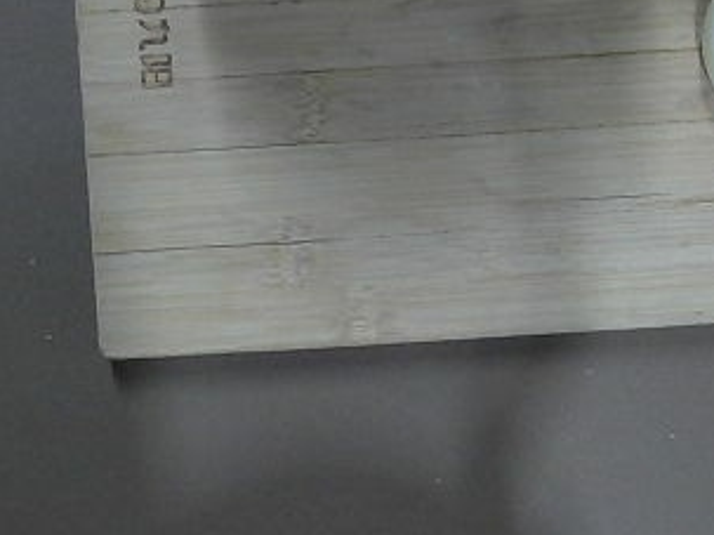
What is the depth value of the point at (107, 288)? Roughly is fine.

About 13 inches

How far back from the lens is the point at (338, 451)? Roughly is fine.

About 14 inches

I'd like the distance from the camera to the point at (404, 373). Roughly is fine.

About 14 inches

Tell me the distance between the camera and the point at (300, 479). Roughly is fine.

About 14 inches

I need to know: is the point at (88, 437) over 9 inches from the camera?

Yes

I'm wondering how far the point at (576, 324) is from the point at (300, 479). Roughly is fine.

About 4 inches

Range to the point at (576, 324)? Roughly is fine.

About 13 inches

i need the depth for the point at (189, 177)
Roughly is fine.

About 13 inches

